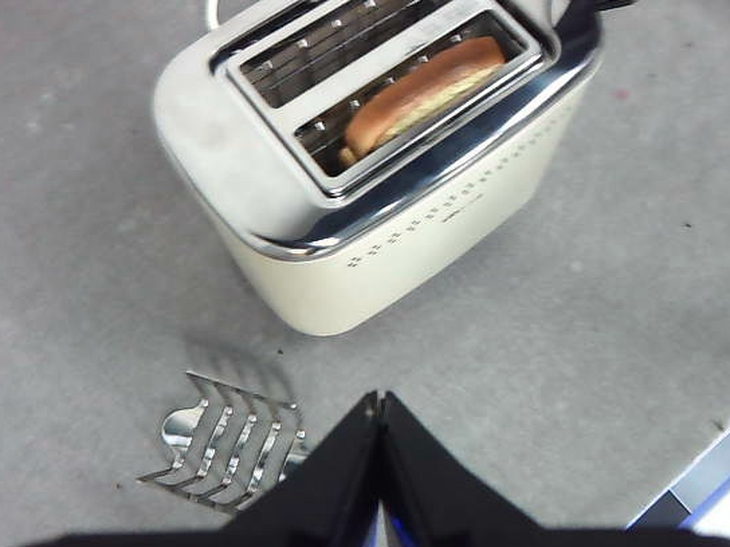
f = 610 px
Query: Is the bread at (463,66) small enough across to fit a 1 centimeter opening? Answer yes or no.
Result: no
